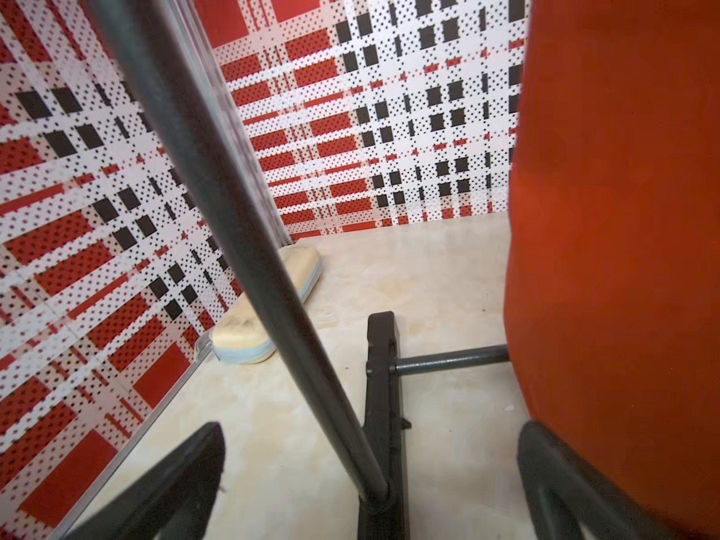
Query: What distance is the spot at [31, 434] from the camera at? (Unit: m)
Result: 0.278 m
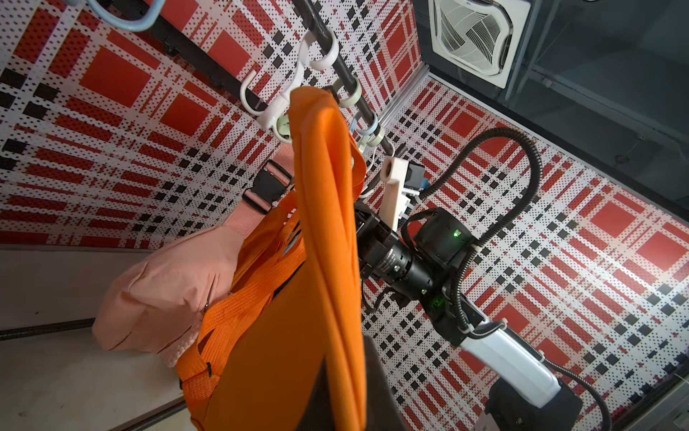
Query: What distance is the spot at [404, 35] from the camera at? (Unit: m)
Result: 0.748 m
